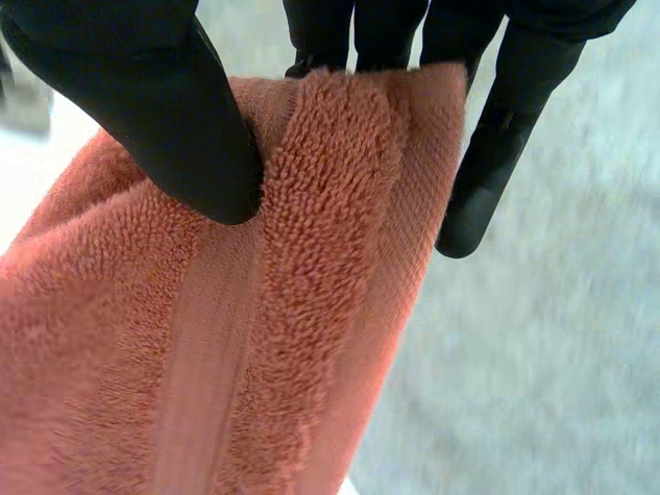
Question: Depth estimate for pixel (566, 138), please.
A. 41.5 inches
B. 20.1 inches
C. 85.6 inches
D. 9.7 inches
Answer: B.

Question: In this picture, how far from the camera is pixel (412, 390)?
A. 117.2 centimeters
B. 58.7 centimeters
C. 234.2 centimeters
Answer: B.

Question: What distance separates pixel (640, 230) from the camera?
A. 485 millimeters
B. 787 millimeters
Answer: A.

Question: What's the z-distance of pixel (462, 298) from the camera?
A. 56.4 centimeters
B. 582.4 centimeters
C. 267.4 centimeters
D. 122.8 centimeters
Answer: A.

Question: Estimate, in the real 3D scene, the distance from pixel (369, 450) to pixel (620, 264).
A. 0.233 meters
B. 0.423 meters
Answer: B.

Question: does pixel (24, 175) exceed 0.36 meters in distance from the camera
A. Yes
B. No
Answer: A.

